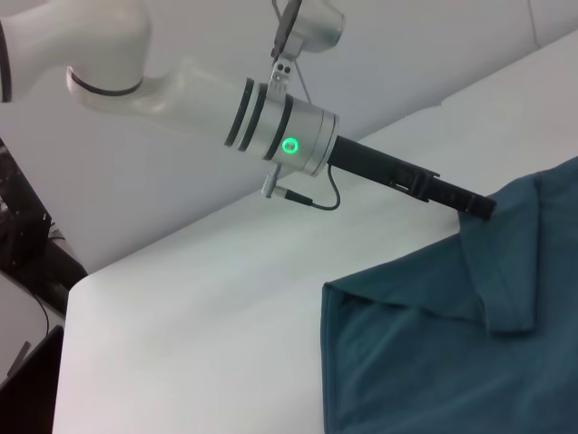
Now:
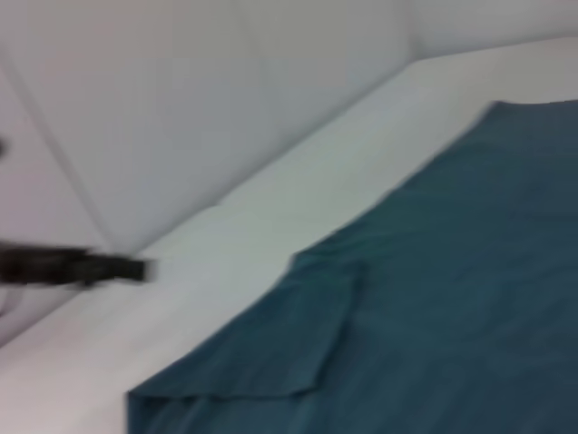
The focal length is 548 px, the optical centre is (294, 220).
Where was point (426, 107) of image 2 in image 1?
out of view
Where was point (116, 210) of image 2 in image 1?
[321, 97]
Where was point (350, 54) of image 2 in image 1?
out of view
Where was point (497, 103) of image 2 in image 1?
out of view
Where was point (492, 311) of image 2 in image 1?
out of view
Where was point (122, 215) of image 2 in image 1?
[326, 104]
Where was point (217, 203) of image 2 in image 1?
[428, 106]
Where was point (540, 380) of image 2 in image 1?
out of view
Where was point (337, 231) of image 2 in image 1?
out of view
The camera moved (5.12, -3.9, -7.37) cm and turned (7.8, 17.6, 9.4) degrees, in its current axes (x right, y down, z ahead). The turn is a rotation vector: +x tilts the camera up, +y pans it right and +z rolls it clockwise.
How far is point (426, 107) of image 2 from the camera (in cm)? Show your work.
Match in image 1: out of view, so can't triangulate
Depth ~ 96.2 cm
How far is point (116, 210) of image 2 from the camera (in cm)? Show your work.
Match in image 1: (321, 97)
Lens distortion: small
Without the rotation = (321, 97) rotated by (-7.8, -17.6, -9.4) degrees = (136, 182)
Shift in y = 182 - 210 = -28 px
Pixels from centre = 182 - 220 = -38 px
Depth = (focal length * move down - pixels from centre * move ahead) / shift = (548 * (-3.9) - (-38) * (-7.37)) / (-28) = (-2137.2 - 280.06) / (-28) = -2417.26 / (-28) = 86.3 cm
